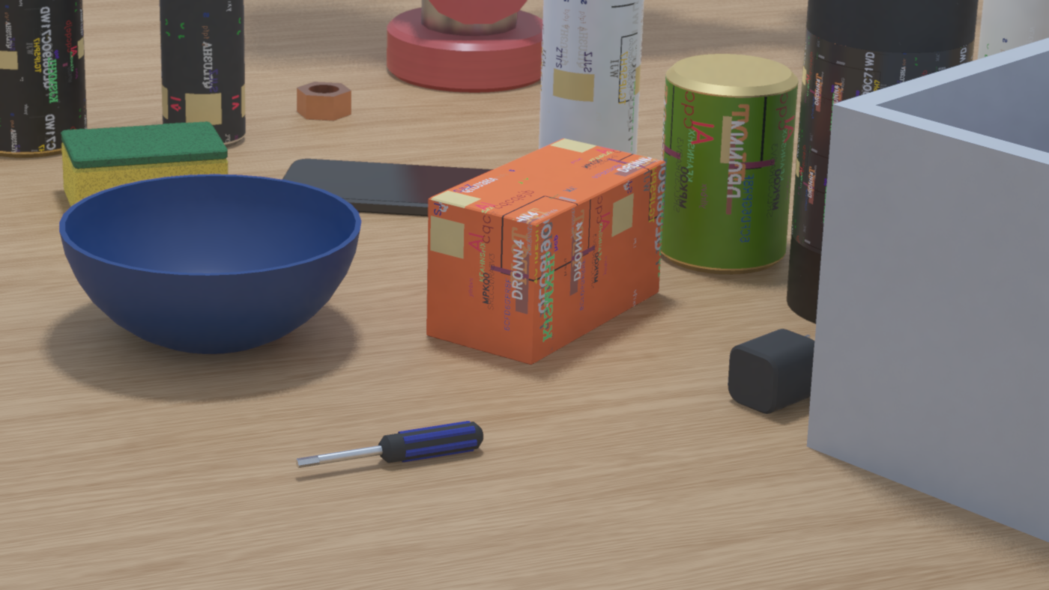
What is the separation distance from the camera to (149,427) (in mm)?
1166

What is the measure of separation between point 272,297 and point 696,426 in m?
0.218

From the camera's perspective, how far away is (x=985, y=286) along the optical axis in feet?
3.512

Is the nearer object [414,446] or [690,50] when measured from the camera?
[414,446]

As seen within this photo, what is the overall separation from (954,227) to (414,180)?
491mm

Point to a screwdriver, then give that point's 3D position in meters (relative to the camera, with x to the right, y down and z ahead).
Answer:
(410, 445), at (-0.052, 0.069, 1.132)

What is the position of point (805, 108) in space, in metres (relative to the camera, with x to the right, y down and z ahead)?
(0.148, -0.099, 1.292)

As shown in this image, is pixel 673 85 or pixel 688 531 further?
pixel 673 85

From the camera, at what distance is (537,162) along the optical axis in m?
1.314

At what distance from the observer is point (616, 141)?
1.502m

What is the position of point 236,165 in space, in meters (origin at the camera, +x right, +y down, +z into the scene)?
(-0.181, -0.082, 1.537)

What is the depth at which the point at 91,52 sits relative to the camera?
176.7 centimetres

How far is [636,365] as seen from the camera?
125.3cm

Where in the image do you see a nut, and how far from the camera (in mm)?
(324, 101), 1624 mm

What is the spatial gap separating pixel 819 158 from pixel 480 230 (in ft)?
0.610

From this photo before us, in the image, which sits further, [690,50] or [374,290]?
[690,50]

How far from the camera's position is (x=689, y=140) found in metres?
1.356

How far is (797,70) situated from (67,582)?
0.896 m

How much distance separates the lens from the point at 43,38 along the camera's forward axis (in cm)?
151.0
